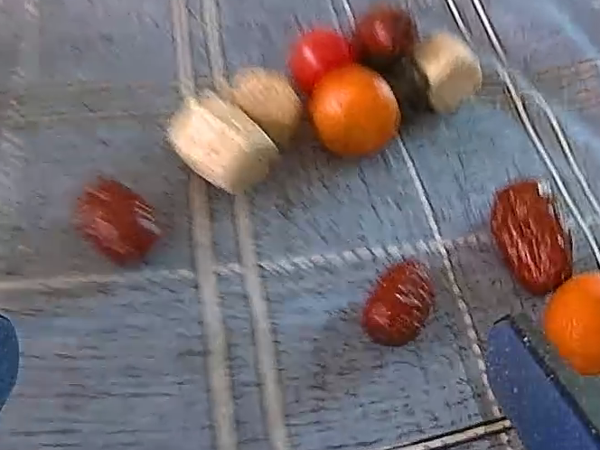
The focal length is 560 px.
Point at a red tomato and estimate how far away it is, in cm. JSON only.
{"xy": [316, 55], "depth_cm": 21.9}
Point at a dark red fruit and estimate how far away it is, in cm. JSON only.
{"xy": [385, 33], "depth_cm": 21.7}
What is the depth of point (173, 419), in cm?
14.3
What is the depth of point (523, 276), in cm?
17.7
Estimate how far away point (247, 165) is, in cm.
19.0
